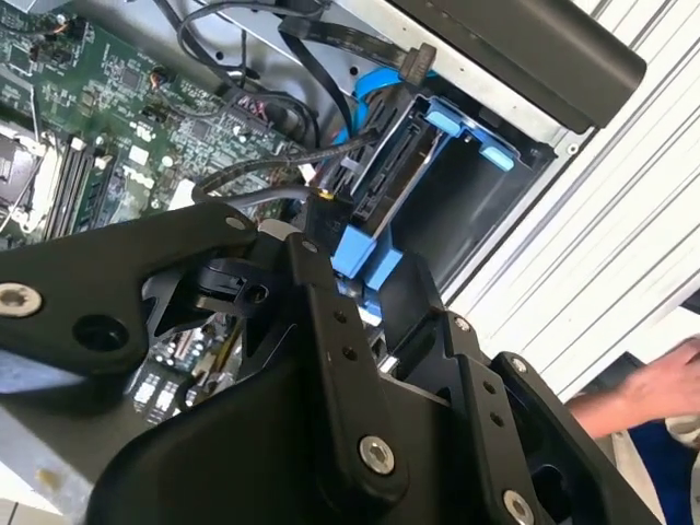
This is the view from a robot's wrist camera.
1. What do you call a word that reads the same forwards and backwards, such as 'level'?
A word that reads the same forwards and backwards is called a palindrome.
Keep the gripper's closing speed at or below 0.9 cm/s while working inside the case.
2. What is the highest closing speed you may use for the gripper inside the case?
The highest closing speed you may use is 0.9 cm/s.
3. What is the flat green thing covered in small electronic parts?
It is a computer circuit board.
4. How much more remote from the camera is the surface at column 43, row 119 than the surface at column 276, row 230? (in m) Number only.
0.215
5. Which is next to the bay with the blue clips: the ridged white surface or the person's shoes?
The ridged white surface is next to the bay with the blue clips.
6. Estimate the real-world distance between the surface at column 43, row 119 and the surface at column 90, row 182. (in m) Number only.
0.064
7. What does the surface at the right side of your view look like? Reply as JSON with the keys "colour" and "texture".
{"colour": "white", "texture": "ridged"}
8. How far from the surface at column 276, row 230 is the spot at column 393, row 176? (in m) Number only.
0.108
